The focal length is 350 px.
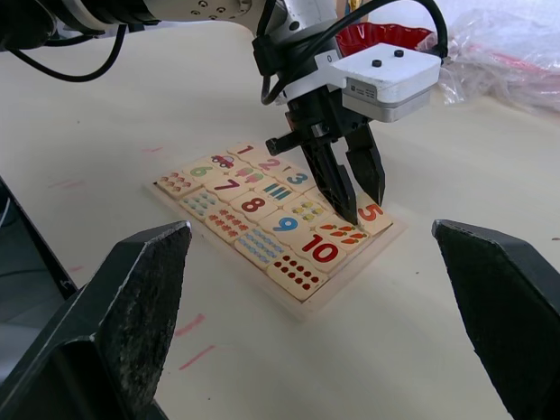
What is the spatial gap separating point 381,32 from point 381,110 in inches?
22.78

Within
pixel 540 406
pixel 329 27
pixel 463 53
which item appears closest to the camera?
pixel 540 406

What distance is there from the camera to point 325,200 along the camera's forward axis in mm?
311

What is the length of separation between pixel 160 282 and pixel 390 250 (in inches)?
8.67

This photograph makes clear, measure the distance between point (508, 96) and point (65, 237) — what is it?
54.9cm

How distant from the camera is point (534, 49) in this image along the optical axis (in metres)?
0.46

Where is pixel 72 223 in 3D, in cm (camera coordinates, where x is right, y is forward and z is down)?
(-17.1, 28.5, 1.1)

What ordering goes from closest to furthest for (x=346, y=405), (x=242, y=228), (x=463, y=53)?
(x=346, y=405) < (x=242, y=228) < (x=463, y=53)

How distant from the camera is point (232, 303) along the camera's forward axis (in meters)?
0.23

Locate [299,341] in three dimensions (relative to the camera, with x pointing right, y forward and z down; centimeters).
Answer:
(1.2, 21.0, 7.9)

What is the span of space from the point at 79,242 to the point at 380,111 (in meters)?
0.24

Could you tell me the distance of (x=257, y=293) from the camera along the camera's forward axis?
0.24m

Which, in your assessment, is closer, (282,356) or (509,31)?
(282,356)

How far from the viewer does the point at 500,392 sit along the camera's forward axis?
7.3 centimetres

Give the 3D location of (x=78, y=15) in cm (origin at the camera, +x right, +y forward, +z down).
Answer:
(-14.3, 24.4, -13.7)

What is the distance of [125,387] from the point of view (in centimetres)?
6.1

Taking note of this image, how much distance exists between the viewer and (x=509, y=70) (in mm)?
458

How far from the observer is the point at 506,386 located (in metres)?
0.07

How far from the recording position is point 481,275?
7.9cm

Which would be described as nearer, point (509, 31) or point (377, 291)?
point (377, 291)

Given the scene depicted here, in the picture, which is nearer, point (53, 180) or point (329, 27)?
point (329, 27)

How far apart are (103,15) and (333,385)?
11.25 inches

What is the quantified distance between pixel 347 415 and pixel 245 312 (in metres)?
0.08
